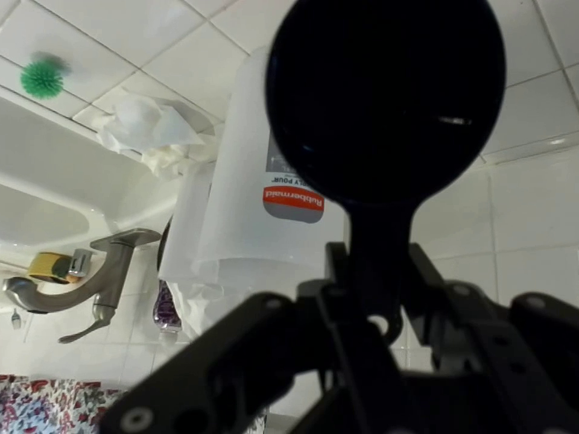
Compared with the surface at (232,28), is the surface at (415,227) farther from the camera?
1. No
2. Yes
2
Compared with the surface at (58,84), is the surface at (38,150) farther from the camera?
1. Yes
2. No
1
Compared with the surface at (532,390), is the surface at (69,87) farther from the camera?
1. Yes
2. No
1
